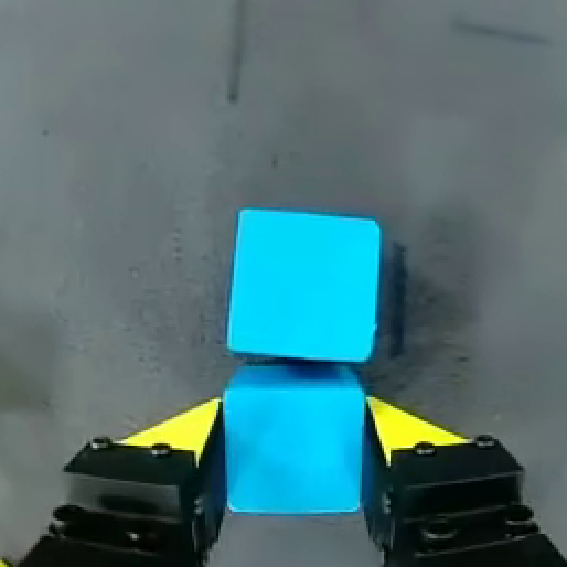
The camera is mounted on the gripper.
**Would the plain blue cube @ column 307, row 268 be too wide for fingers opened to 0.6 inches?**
Yep

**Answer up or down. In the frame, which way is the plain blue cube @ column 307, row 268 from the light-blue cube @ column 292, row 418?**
Up

